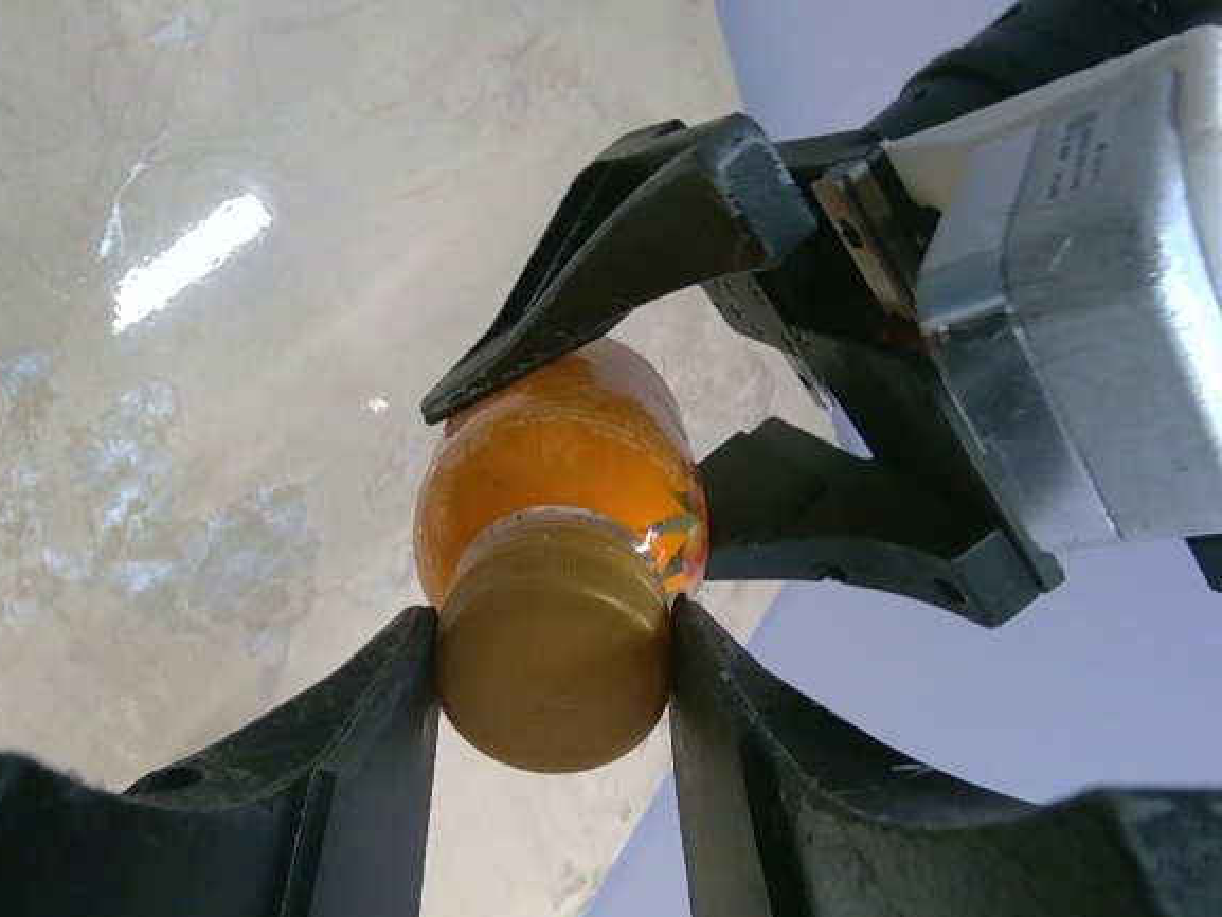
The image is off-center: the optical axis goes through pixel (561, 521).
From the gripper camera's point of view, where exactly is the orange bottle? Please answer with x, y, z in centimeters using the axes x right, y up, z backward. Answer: (0.0, -0.3, -13.8)
